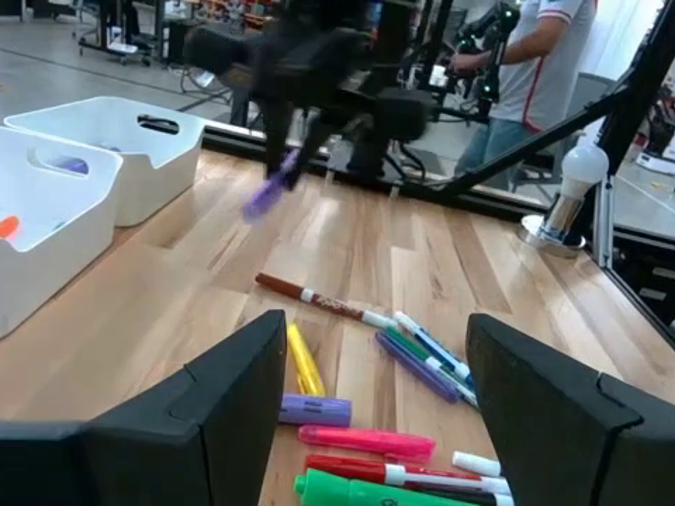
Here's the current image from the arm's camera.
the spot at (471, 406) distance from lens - 34.0 cm
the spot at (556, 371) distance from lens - 7.5 cm
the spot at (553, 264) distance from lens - 62.6 cm
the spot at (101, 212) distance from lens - 39.2 cm
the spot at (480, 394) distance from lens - 9.8 cm
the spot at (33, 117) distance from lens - 46.1 cm
